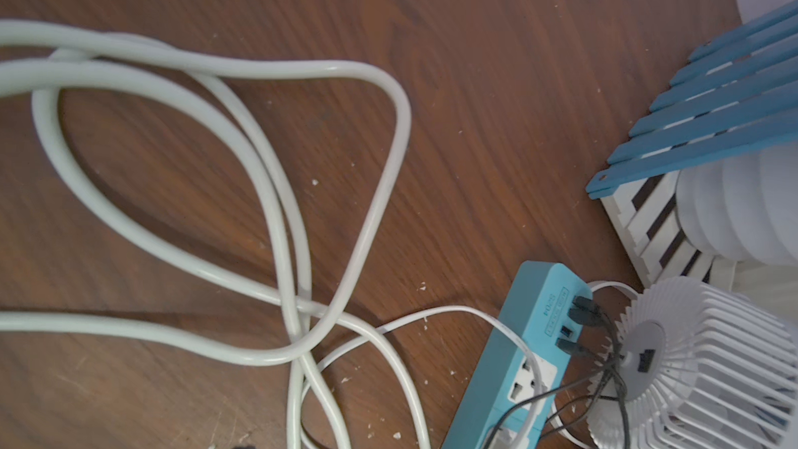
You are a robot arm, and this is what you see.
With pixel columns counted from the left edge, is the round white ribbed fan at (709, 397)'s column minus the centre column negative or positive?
Positive
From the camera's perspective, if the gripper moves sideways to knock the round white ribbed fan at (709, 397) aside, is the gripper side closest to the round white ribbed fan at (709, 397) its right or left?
Right
